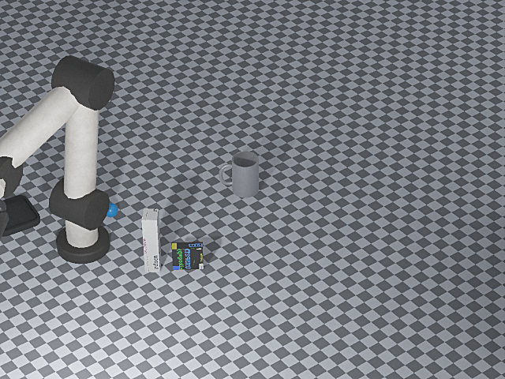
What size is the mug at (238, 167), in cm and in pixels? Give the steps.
Actual size ≈ 12.1 cm
Edges: (238, 152), (238, 196)
Apparent size = 196 − 152 = 44 px
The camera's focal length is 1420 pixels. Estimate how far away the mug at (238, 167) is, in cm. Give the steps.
Depth = focal length × actual size / apparent size = 1420 × 12.1 / 44 = 390.5 cm
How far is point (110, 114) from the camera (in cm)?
428.1
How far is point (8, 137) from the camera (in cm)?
351.3
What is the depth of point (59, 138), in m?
4.184
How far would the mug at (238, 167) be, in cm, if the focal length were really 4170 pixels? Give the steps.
Depth = focal length × actual size / apparent size = 4170 × 12.1 / 44 = 1146.8 cm
